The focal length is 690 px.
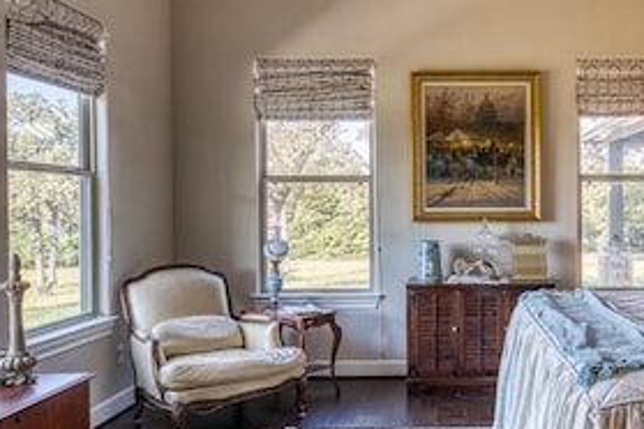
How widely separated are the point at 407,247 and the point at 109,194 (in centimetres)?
212

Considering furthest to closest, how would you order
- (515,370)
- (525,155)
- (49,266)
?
(525,155), (49,266), (515,370)

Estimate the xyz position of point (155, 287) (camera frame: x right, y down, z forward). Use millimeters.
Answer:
(-1045, 506, 4930)

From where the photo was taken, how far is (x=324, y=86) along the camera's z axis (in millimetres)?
5704

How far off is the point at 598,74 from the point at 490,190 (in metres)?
1.23

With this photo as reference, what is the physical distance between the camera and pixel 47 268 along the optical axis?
451 centimetres

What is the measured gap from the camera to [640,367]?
1.73 metres

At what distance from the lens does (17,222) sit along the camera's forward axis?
4.24 metres

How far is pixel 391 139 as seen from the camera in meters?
5.62

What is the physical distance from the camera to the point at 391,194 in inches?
221

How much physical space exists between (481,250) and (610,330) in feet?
10.4

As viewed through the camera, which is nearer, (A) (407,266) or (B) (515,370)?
(B) (515,370)

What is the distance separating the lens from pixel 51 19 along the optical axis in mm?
4381

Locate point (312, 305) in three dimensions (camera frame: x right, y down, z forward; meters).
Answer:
(-0.05, 0.72, 5.52)

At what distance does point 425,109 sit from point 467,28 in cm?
70

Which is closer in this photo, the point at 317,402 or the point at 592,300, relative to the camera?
the point at 592,300

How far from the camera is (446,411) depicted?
442 centimetres

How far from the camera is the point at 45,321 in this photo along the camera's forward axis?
4.45 m

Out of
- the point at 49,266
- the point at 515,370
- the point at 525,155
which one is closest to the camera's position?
the point at 515,370

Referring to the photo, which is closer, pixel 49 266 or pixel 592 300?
pixel 592 300

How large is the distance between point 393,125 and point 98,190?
2145mm

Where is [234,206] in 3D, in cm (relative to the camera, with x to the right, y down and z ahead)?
(-64, -4, 585)

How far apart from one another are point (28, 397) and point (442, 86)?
11.9 feet
